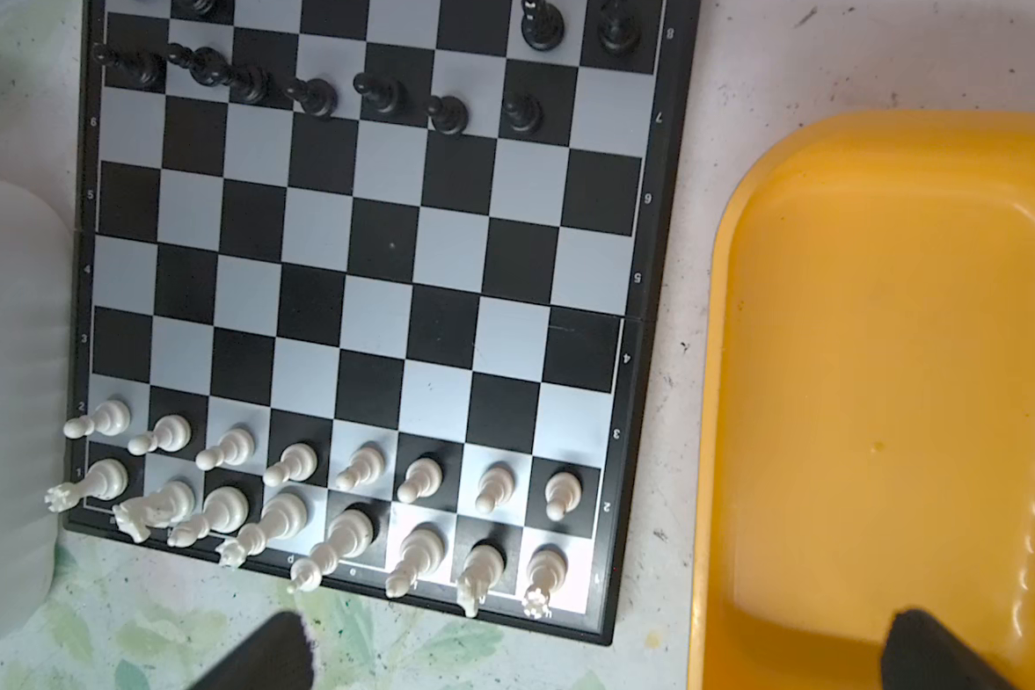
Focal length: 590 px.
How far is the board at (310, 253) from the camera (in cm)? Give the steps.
Real size: about 27.7 cm
Endpoints: (78, 223), (657, 300)
Size in pixels = sqrt((657 - 78)^2 + (300 - 223)^2) = 584 px
Depth = focal length * real size / size in pixels = 590 * 27.7 / 584 = 28.0 cm
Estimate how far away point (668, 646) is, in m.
0.285
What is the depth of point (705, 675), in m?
0.219
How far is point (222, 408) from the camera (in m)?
0.282
